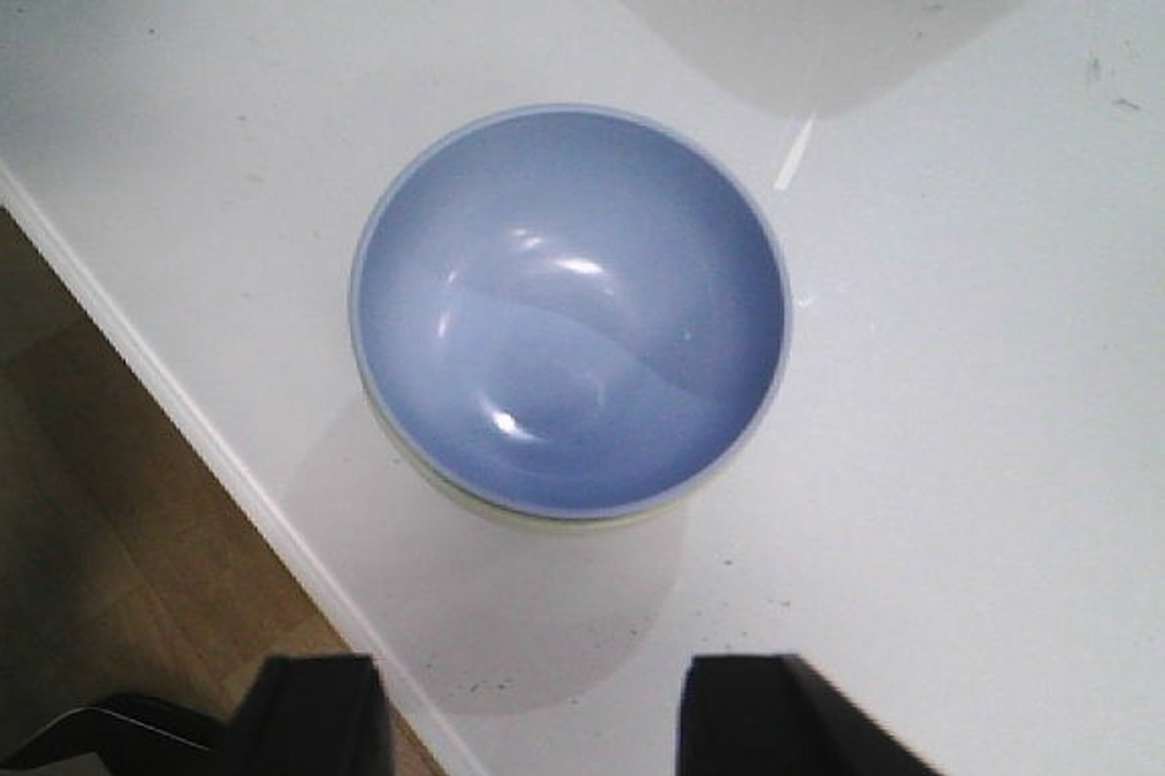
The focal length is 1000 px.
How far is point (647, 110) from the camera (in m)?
0.447
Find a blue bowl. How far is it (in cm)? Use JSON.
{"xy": [568, 292], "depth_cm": 37.0}
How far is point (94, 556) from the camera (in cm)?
126.2
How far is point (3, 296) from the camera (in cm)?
141.7
